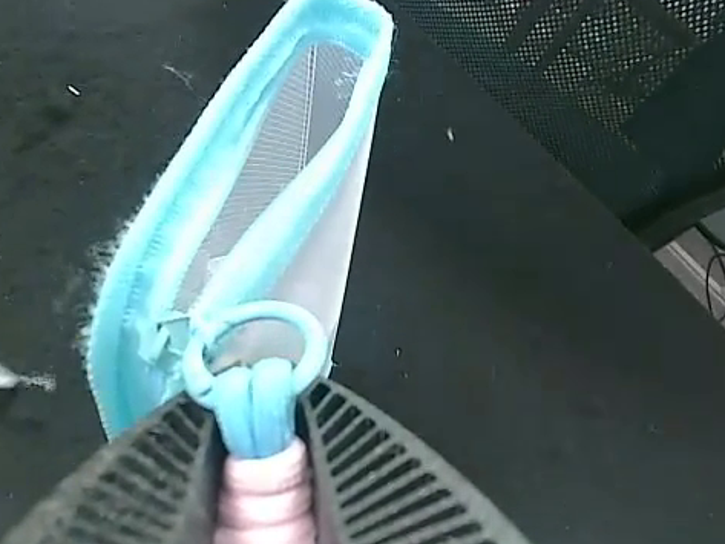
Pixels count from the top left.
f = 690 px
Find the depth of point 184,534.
Close to 8.7 cm.
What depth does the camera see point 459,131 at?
Approximately 46.5 cm.
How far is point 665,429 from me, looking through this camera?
Its depth is about 40.8 cm.
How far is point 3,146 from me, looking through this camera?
35.5 cm or so.
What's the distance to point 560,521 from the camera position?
36.2 cm, roughly.
